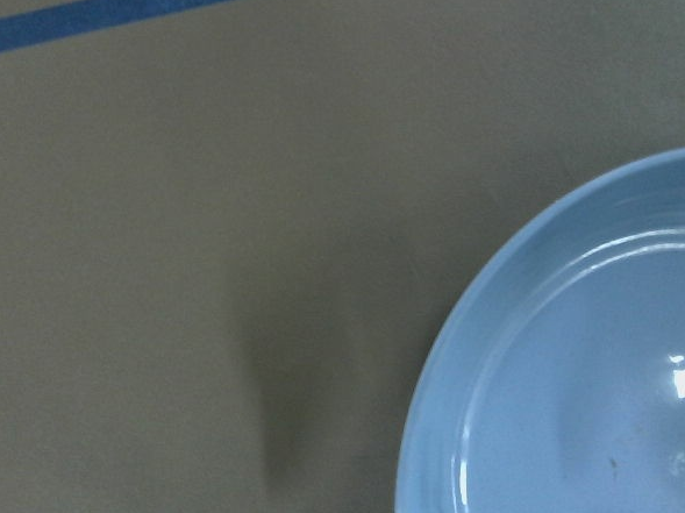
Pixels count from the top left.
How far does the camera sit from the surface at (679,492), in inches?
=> 6
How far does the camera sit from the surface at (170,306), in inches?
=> 6
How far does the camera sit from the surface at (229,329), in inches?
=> 6
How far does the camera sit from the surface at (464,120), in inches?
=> 7
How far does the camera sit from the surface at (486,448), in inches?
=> 6
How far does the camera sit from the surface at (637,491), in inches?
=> 6
